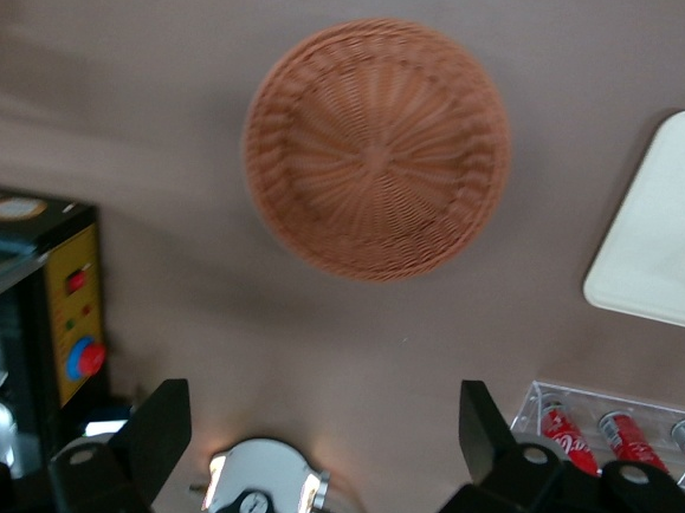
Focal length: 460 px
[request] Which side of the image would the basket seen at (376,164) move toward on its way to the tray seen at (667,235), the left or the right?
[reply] Right.
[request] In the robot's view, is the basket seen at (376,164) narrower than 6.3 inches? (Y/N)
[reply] N.
